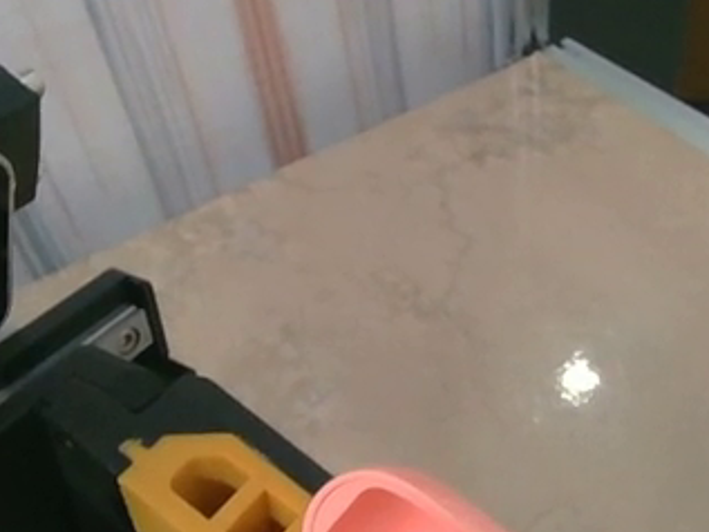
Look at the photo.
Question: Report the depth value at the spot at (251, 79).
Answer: 29.0 in

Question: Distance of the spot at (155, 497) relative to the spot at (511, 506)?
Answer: 13.8 in

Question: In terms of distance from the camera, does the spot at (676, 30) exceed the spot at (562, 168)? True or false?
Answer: true

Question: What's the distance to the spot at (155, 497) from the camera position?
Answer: 5.7 in

